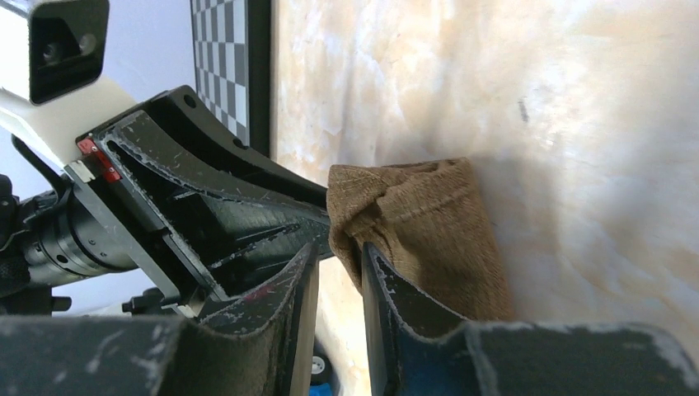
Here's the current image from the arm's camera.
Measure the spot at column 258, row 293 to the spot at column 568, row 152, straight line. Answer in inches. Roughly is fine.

Best guess: 4 inches.

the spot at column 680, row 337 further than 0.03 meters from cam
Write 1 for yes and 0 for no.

1

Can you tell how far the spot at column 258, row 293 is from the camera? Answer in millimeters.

It's about 91 millimeters away.

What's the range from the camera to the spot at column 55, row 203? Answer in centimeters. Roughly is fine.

Approximately 18 centimeters.

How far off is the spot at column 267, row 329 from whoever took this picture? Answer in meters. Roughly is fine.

Close to 0.06 meters.

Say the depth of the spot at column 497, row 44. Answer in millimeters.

Around 118 millimeters.

